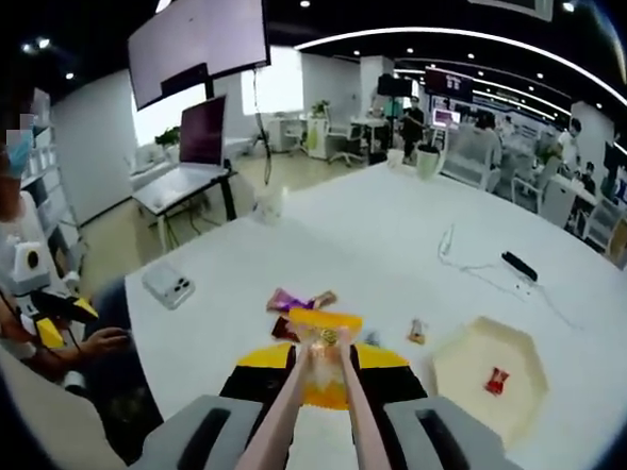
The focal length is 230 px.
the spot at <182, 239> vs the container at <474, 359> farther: The spot at <182, 239>
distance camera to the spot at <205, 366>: 25.5 cm
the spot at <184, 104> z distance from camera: 312.7 cm
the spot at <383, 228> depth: 53.1 cm
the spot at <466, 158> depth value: 151.7 cm
